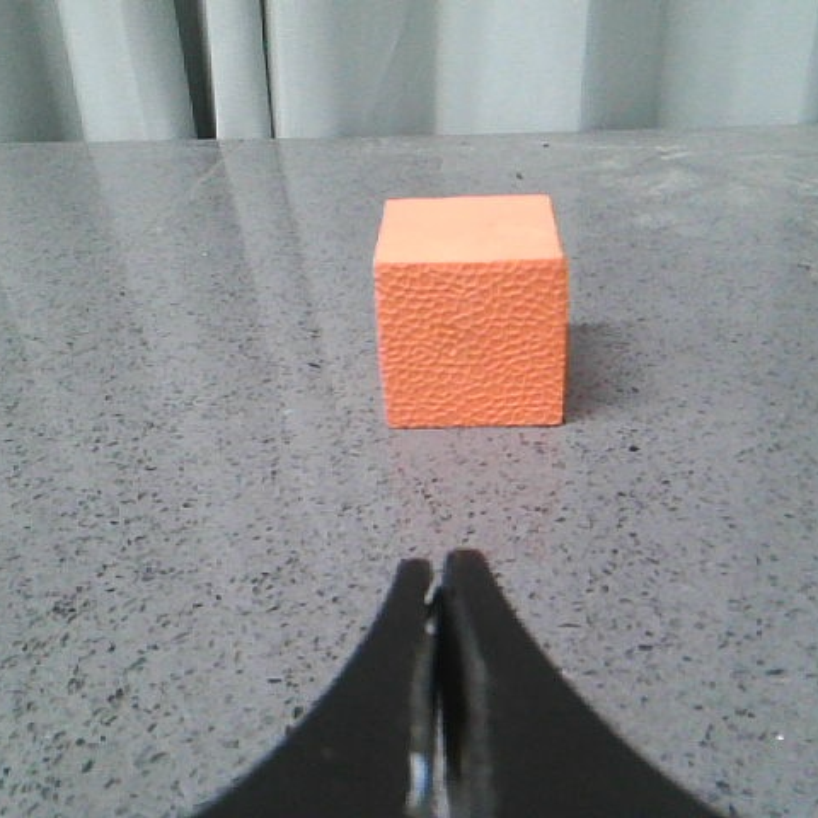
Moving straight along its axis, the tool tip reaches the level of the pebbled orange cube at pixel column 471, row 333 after 154 mm.
